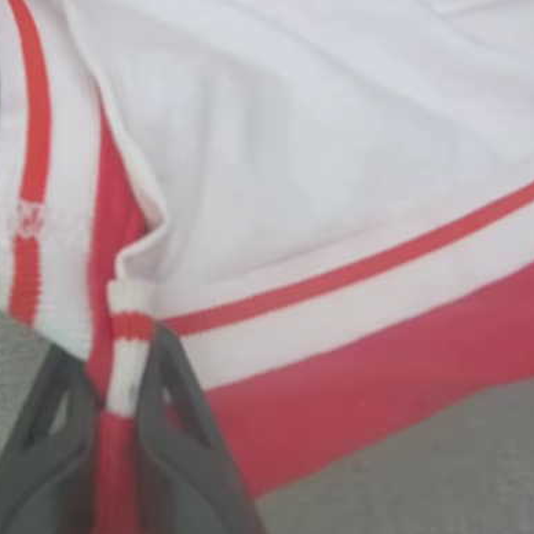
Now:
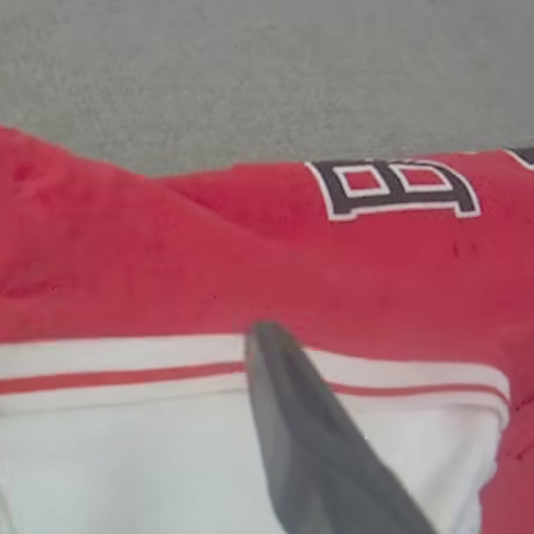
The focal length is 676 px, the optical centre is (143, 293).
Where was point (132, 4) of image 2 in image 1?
out of view
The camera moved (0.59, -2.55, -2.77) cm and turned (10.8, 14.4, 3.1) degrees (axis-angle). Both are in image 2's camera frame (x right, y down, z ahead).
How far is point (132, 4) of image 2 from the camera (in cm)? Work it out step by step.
Same point in image 1: out of view, so can't triangulate
Depth by eye: about 28.4 cm
